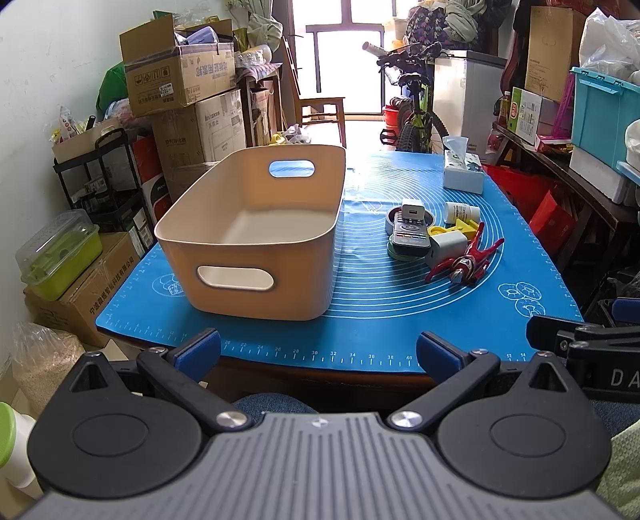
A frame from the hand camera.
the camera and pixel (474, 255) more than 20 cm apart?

Yes.

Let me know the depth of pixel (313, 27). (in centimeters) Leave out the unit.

244.8

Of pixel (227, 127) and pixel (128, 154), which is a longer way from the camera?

pixel (227, 127)

